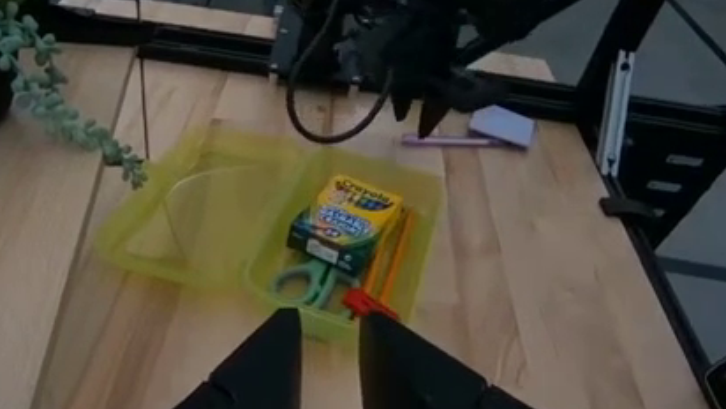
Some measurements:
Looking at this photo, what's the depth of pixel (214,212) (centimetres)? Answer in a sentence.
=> The distance between the lens and pixel (214,212) is 55.3 centimetres.
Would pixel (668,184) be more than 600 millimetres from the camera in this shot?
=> Yes
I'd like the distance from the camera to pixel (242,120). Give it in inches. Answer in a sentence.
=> Pixel (242,120) lies at roughly 27.1 inches from the camera.
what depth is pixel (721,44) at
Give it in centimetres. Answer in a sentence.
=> In this image, the depth of pixel (721,44) is roughly 367.1 centimetres.
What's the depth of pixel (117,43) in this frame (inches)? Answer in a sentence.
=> Looking through the camera, pixel (117,43) is about 18.6 inches away.
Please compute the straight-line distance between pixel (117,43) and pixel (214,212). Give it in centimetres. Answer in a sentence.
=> The distance separating pixel (117,43) and pixel (214,212) is roughly 17.8 centimetres.
